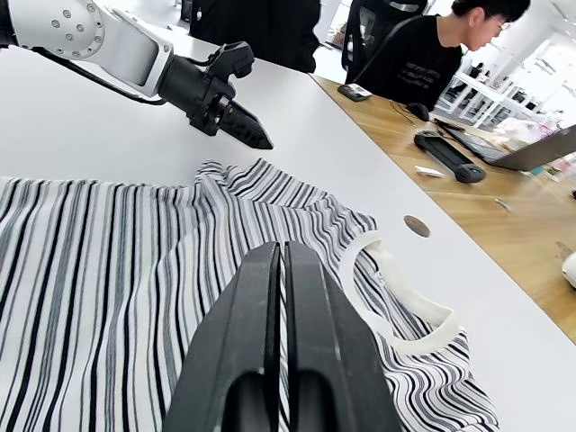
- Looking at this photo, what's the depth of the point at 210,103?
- 306 mm
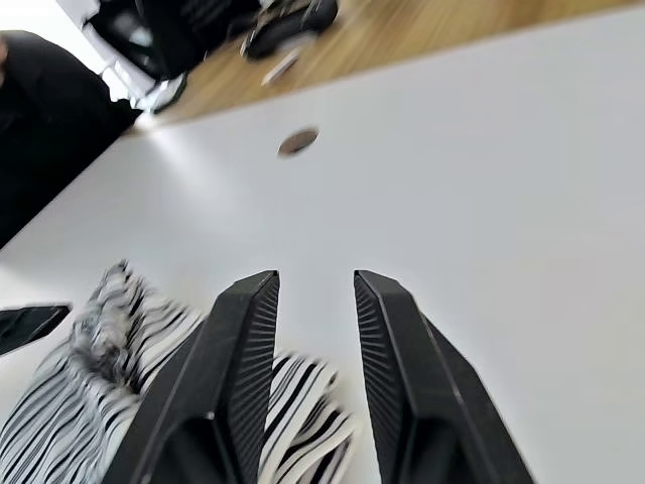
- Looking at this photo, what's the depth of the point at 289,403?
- 154 mm
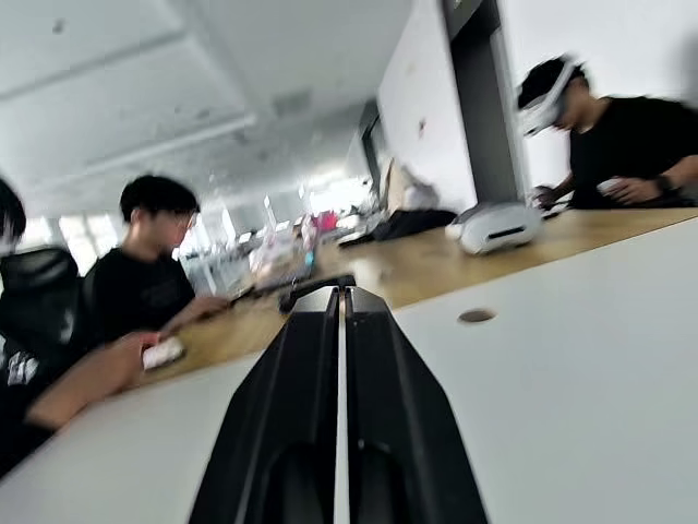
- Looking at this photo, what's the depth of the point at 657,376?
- 264 mm
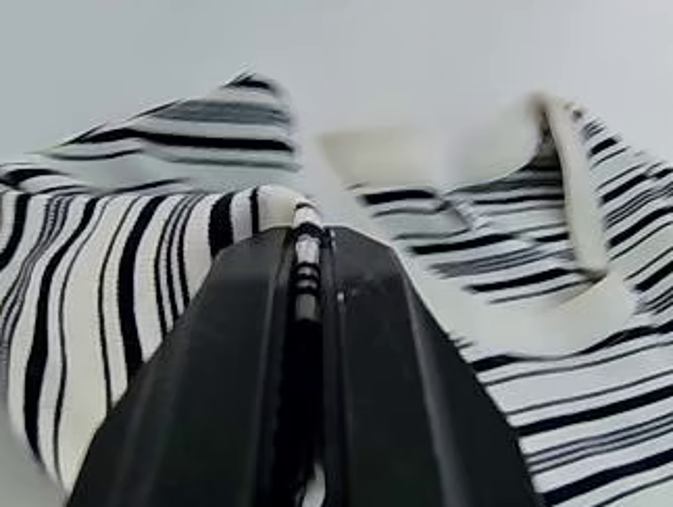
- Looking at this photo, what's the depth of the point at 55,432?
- 114 mm
